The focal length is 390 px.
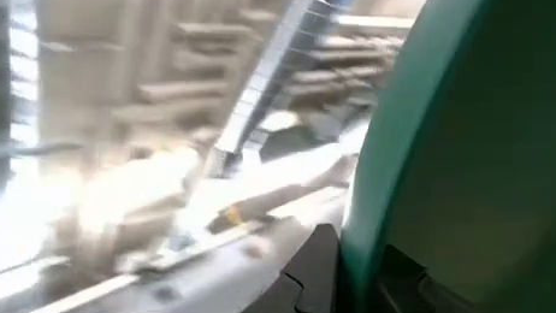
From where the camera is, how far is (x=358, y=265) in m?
0.076

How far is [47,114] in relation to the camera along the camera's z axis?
1.980 m

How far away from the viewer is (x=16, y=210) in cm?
214.5

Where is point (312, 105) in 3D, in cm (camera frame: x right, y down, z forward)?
(30.8, -44.5, 343.8)

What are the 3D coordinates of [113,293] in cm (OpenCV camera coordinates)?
(-132.6, 111.1, 319.1)

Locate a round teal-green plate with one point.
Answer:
[518,136]

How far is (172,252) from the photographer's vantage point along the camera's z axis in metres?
3.500

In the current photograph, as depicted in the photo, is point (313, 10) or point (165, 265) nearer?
point (313, 10)

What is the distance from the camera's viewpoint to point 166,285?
11.238ft

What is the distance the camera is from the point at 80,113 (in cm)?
210.3

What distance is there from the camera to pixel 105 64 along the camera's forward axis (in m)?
1.969

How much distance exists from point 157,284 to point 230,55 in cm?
211.6

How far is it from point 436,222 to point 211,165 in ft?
10.005

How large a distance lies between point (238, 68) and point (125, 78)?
28.43 inches

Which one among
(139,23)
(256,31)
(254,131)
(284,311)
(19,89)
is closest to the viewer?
(284,311)

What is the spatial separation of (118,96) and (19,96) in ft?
1.918

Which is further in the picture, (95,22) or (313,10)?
(313,10)

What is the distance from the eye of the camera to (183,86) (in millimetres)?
2405
